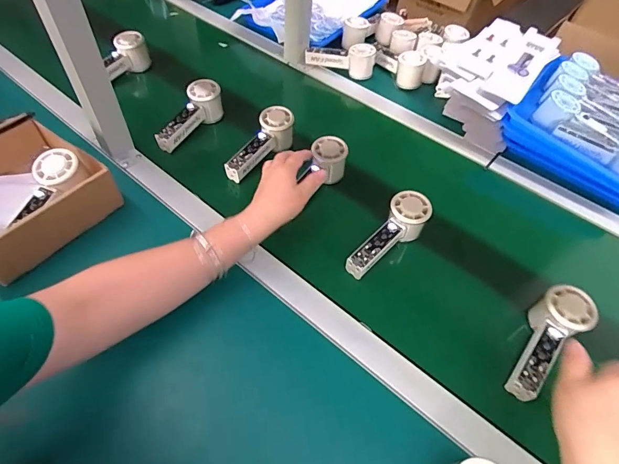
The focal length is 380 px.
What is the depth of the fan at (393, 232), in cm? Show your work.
Edge pixels: (422, 194), (358, 280)
Real size ≈ 15.5 cm
Apparent size = √((422 − 358)² + (280 − 194)²) = 107 px
Distance = focal length × real size ÷ apparent size = 380 × 15.5 ÷ 107 = 55.0 cm
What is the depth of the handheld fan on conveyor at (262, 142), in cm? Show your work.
Edge pixels: (289, 108), (236, 183)
Real size ≈ 15.3 cm
Apparent size = √((289 − 236)² + (183 − 108)²) = 92 px
Distance = focal length × real size ÷ apparent size = 380 × 15.3 ÷ 92 = 63.2 cm
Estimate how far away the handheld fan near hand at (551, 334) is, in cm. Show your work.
Edge pixels: (586, 292), (505, 390)
Real size ≈ 15.4 cm
Apparent size = √((586 − 505)² + (390 − 292)²) = 127 px
Distance = focal length × real size ÷ apparent size = 380 × 15.4 ÷ 127 = 46.1 cm
